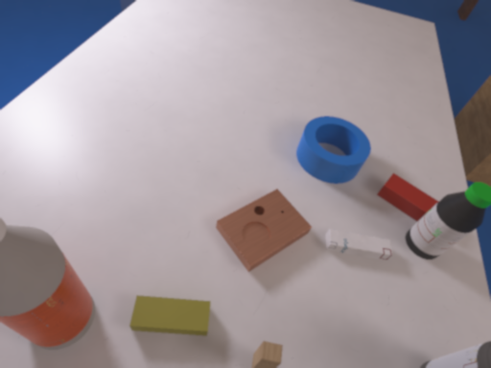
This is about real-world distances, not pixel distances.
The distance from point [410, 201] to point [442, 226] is 9 centimeters.
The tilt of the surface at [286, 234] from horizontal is 0°.
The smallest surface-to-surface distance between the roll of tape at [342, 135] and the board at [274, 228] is 8 centimeters.
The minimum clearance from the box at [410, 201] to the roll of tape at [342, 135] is 5 centimeters.
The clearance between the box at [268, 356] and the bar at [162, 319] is 6 centimeters.
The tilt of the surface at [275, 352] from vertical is 90°.
